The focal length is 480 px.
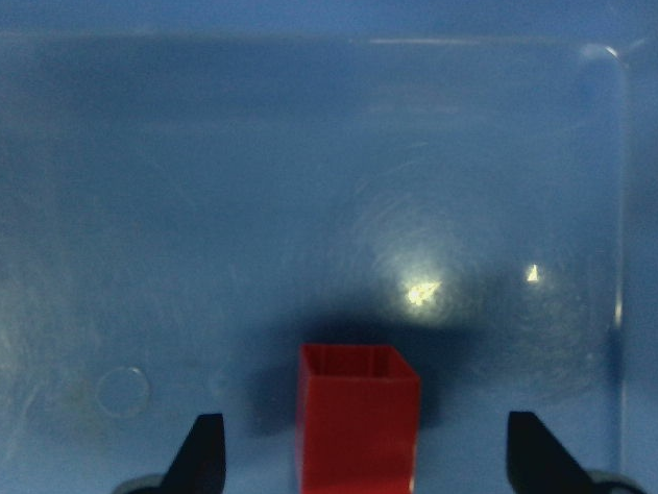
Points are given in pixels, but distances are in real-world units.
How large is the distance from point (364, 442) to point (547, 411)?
0.082 m

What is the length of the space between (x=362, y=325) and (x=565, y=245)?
78 millimetres

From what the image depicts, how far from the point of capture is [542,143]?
0.165 metres

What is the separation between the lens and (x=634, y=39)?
0.157 metres

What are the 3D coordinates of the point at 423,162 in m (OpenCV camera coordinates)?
(0.032, -0.028, 0.161)

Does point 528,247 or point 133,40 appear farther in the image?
point 528,247

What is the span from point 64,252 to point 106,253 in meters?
0.013

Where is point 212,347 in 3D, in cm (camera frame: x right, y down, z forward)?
(-3.8, 3.3, 15.7)

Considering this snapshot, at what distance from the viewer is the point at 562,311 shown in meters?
0.172

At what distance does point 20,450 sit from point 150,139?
0.350ft

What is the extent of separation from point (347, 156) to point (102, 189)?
77mm

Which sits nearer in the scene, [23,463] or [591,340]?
[23,463]

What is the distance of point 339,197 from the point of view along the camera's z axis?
0.158 m

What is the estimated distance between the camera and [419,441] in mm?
169

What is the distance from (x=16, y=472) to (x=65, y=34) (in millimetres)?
137

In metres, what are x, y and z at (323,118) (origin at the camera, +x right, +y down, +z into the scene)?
(-0.002, -0.041, 0.155)

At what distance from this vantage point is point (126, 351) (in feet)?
0.506

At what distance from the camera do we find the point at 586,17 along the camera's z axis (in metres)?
0.152

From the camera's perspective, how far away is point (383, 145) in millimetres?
159

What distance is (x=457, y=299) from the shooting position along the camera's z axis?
0.166 meters
